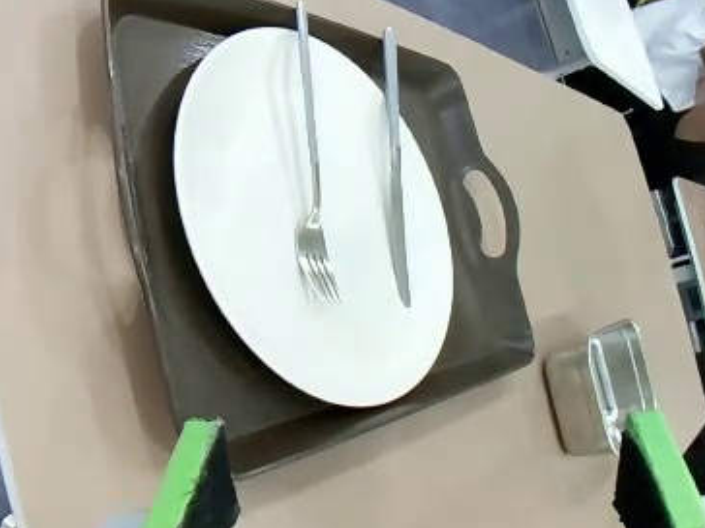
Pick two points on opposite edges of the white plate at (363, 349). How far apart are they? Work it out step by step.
Actual span ≈ 25.0 cm
Edges: (224, 41), (402, 395)
Span in pixels = √((402 − 224)² + (395 − 41)²) = 396 px
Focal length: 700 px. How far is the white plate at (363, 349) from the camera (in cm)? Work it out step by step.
Distance = focal length × actual span / span in pixels = 700 × 25.0 / 396 = 44.2 cm
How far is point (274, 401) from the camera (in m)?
0.392
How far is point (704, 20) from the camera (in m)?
1.935
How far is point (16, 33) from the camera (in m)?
0.311
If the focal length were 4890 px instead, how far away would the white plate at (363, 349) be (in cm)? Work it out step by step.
Distance = focal length × actual span / span in pixels = 4890 × 25.0 / 396 = 308.7 cm
